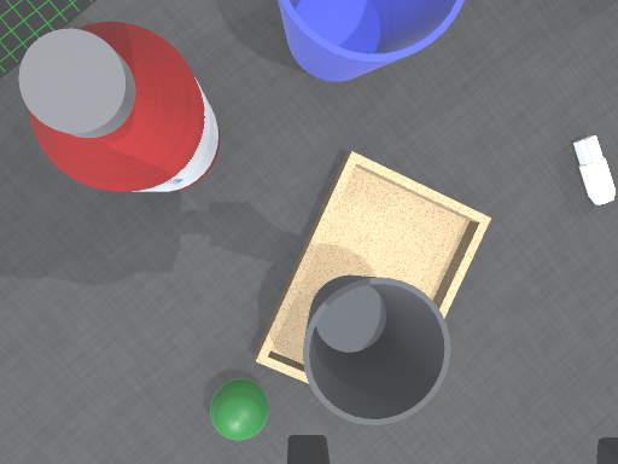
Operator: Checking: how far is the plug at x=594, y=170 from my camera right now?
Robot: The plug at x=594, y=170 has a depth from the camera of 12.8 in.
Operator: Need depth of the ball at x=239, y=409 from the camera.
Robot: The ball at x=239, y=409 sits 11.5 in from the camera.
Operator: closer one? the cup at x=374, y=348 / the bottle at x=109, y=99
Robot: Of the cup at x=374, y=348 and the bottle at x=109, y=99, nearest the camera position is the bottle.
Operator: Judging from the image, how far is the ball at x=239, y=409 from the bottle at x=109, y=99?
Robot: In the real scene, the ball at x=239, y=409 and the bottle at x=109, y=99 are separated by 7.7 in, point to point.
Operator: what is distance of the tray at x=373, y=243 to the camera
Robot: The distance from the camera to the tray at x=373, y=243 is 12.8 in.
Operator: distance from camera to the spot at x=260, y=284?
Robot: The estimated depth of the spot at x=260, y=284 from the camera is 12.7 in.
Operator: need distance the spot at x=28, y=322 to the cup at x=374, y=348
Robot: The spot at x=28, y=322 and the cup at x=374, y=348 sit about 8.1 in from each other.
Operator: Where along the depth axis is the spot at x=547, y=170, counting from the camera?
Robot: The spot at x=547, y=170 appears at a camera distance of 13.2 in.
